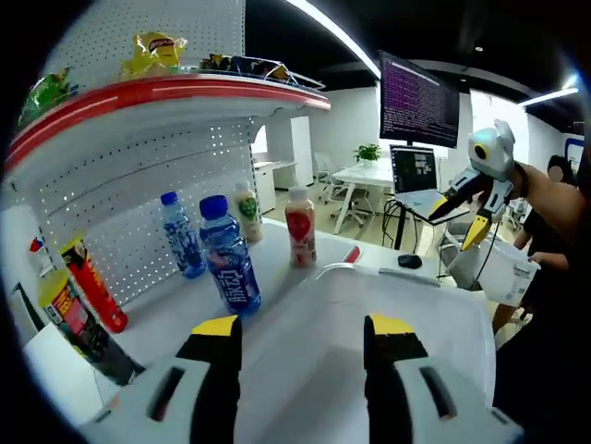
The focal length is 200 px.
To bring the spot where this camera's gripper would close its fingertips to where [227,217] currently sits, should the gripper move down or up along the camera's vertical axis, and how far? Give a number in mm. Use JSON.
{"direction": "up", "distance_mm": 60}

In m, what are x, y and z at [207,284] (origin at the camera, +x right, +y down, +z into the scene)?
(-0.216, 0.135, 0.393)

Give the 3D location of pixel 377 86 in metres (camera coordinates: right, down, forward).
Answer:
(1.730, -3.173, 3.391)

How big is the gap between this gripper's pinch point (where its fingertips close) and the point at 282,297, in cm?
24.8

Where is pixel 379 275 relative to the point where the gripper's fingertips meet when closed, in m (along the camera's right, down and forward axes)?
(0.131, 0.032, 0.171)

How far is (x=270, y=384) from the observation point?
0.230m

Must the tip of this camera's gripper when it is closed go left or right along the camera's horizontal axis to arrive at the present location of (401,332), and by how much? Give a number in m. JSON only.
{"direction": "right", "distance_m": 0.050}

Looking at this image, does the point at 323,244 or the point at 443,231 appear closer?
the point at 323,244

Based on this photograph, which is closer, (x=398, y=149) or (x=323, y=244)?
(x=323, y=244)

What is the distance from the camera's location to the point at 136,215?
1.113 feet

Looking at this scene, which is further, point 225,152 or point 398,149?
point 398,149

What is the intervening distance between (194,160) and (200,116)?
0.506ft

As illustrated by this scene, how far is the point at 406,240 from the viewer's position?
2189 mm

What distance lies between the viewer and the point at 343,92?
3893mm

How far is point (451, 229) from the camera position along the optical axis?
1.042 meters

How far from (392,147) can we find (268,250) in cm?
67.9

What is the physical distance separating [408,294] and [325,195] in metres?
3.710

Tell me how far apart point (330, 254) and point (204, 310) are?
1.038 feet

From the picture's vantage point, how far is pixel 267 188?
3241 millimetres

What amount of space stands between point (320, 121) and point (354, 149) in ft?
3.816

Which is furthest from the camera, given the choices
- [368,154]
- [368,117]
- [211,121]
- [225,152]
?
[368,117]

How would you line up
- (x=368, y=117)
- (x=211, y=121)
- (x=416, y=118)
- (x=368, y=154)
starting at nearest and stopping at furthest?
1. (x=211, y=121)
2. (x=416, y=118)
3. (x=368, y=154)
4. (x=368, y=117)

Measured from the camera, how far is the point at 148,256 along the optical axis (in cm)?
37.8

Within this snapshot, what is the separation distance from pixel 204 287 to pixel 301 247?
23.8cm

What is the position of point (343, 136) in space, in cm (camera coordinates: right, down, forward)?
(103.2, -216.6, 435.1)

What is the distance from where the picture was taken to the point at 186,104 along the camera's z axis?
18.3 cm

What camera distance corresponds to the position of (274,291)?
368 millimetres
